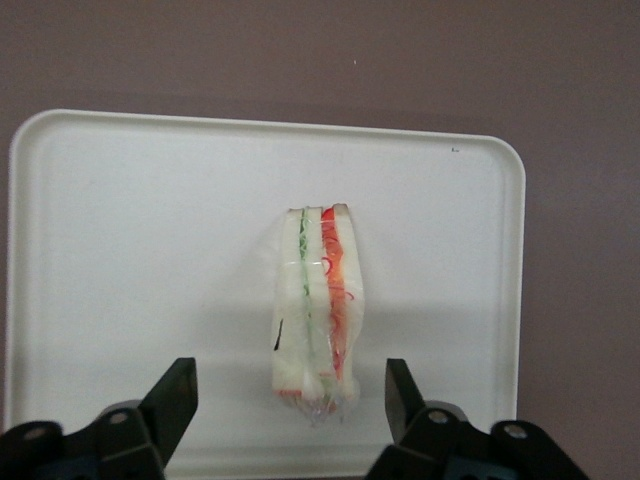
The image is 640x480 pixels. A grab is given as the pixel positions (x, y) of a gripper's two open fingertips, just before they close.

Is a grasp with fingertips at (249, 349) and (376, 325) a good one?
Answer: Yes

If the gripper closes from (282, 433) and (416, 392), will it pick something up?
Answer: No

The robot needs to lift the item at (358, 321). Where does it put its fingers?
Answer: [[259, 294], [372, 301]]

